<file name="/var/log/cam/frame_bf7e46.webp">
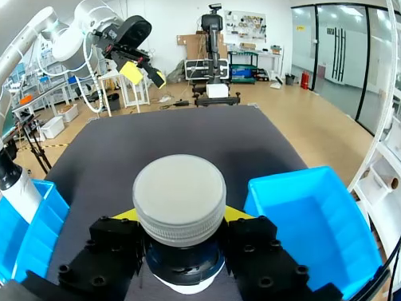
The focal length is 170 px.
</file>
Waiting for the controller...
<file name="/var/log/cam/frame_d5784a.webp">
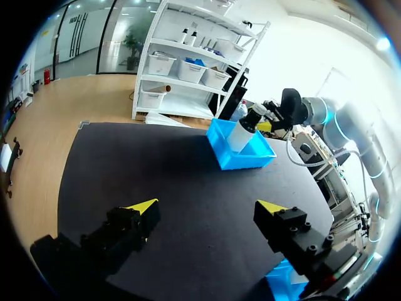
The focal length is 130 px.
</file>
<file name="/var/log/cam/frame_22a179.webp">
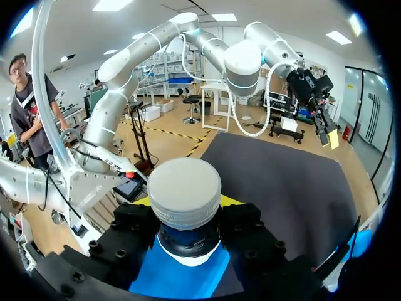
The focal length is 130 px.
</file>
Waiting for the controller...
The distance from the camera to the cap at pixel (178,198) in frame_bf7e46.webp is 0.06 meters.
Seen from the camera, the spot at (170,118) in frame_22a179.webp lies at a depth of 2.69 meters.
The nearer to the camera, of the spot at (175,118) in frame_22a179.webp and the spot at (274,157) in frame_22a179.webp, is the spot at (274,157) in frame_22a179.webp.
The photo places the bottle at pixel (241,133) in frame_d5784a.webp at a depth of 0.37 meters.
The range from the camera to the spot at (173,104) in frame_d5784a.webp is 1.63 meters.
